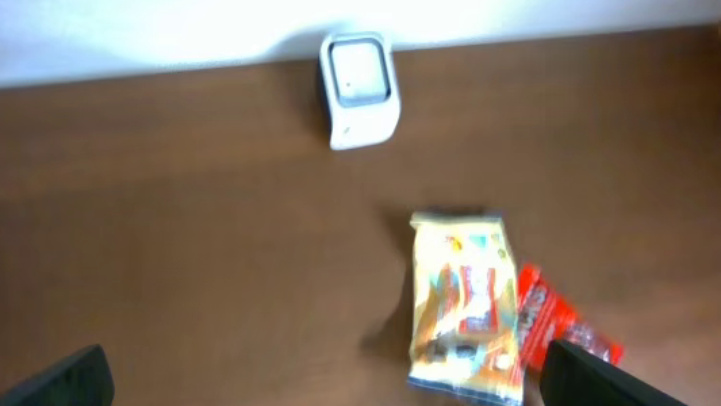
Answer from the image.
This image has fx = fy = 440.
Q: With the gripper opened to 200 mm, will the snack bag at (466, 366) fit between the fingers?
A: Yes
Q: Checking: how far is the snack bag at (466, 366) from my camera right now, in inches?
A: 18
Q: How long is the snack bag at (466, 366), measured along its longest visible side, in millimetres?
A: 215
